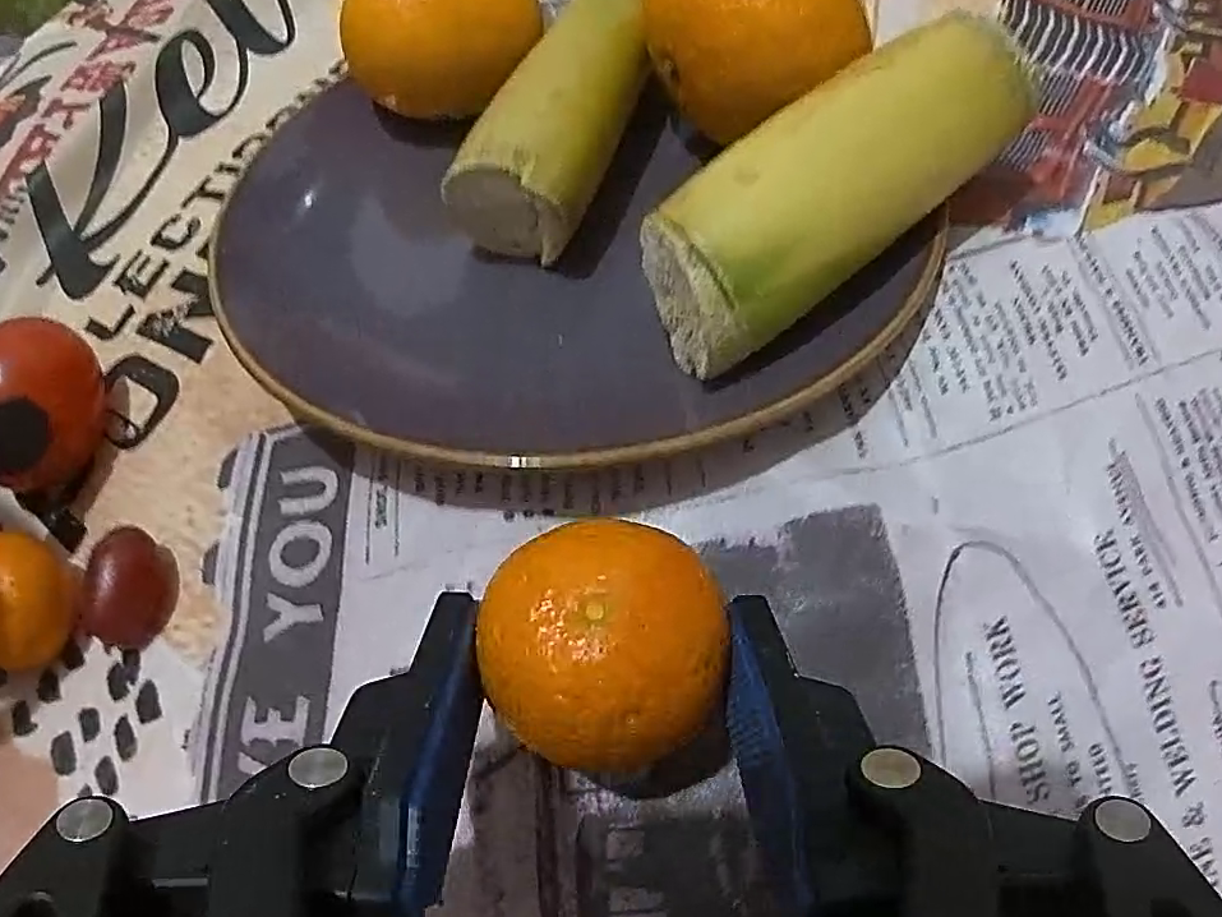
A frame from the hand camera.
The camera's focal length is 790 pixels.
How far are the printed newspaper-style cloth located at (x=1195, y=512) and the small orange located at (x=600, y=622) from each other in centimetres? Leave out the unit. 13.0
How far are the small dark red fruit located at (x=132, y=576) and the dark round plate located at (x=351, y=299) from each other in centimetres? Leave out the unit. 8.8
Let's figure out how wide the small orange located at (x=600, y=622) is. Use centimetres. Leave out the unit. 3.5
